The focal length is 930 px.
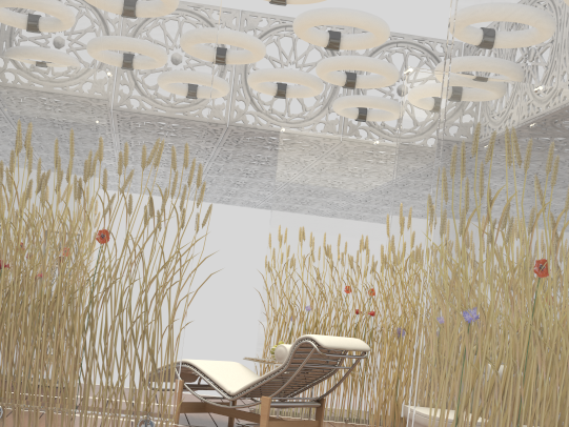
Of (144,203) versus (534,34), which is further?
(144,203)

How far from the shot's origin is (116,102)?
15.1 ft

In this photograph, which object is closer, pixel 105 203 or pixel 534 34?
pixel 534 34

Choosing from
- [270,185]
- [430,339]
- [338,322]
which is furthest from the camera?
[270,185]

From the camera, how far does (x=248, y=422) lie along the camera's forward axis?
7.64 metres

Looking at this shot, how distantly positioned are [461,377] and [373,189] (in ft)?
17.2

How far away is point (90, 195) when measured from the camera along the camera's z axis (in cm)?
453

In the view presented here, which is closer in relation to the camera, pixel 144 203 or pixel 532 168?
pixel 532 168

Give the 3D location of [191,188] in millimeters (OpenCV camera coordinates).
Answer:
(-458, -121, 4609)

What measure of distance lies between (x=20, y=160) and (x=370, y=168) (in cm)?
464

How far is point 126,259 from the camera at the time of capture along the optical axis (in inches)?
178

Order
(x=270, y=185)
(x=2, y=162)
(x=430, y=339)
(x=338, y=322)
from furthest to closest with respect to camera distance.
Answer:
1. (x=270, y=185)
2. (x=338, y=322)
3. (x=2, y=162)
4. (x=430, y=339)

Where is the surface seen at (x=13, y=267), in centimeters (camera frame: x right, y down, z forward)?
(-131, 26, 444)

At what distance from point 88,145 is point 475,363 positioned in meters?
2.18

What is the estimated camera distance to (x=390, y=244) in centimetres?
603

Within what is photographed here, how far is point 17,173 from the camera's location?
4481 millimetres

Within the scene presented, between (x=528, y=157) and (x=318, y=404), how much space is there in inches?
146

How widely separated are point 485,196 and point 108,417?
2123 millimetres

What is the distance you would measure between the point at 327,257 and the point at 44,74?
440cm

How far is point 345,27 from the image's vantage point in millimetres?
10103

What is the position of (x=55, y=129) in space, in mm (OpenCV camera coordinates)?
(-1116, -406, 4531)

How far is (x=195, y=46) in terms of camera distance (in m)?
4.67

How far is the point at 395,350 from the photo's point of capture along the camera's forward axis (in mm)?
5975
